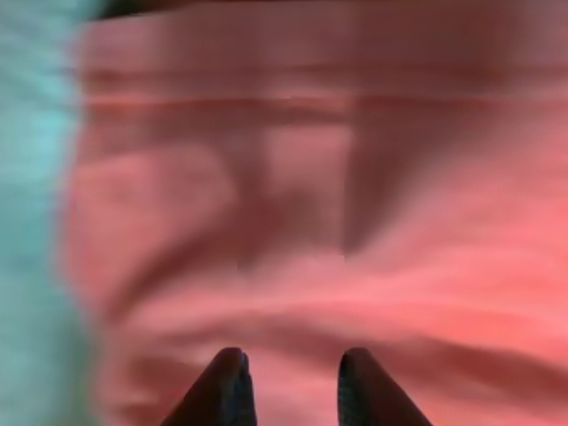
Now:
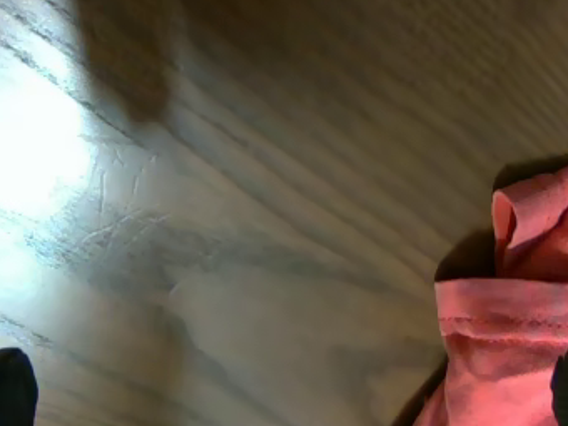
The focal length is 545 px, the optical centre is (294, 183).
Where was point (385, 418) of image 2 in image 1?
hidden
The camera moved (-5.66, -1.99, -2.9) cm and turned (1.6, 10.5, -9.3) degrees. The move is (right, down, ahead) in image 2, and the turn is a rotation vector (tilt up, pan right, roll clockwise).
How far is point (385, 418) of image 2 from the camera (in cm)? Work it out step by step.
Same point in image 1: hidden, so can't triangulate
Estimated depth ≈ 21.2 cm
